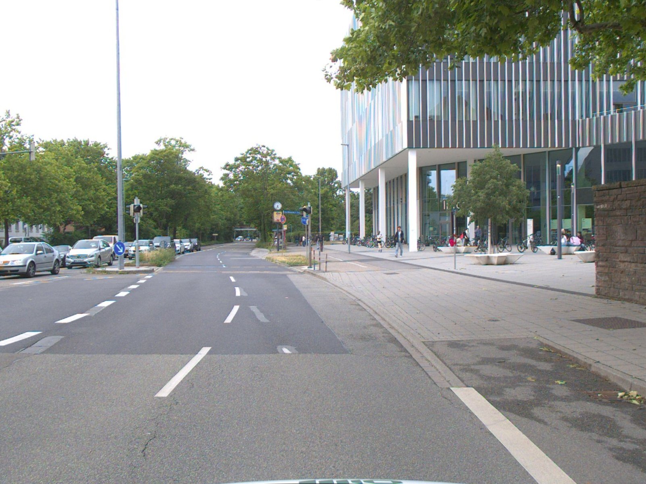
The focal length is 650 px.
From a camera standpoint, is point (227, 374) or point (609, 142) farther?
point (609, 142)

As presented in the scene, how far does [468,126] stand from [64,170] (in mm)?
38565

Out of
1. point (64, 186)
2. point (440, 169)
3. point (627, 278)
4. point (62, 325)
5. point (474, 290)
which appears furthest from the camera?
point (440, 169)

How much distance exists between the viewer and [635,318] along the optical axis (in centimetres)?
1081

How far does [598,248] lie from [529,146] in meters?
42.4

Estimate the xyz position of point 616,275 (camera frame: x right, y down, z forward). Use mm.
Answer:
(6102, 664, 13643)

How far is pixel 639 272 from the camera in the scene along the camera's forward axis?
12.8 metres

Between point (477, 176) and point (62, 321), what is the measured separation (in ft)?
98.1

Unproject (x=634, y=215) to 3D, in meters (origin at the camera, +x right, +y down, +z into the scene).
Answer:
(6.14, -0.49, 12.94)

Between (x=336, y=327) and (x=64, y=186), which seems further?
(x=64, y=186)

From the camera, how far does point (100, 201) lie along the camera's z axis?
73213 mm

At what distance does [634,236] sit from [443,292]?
5223 millimetres

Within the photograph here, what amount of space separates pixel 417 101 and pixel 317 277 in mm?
31847

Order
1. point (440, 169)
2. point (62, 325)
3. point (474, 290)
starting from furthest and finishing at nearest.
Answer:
point (440, 169) > point (474, 290) > point (62, 325)

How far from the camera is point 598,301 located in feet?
43.1

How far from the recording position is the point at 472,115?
54.3 metres

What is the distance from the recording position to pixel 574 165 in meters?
54.9

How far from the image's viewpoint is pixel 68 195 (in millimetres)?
60367

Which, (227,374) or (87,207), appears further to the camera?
(87,207)

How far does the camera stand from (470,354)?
27.9ft

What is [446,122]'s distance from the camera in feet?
176

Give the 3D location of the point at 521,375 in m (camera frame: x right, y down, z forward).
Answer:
(2.19, 1.41, 7.23)

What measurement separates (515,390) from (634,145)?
50.3 metres
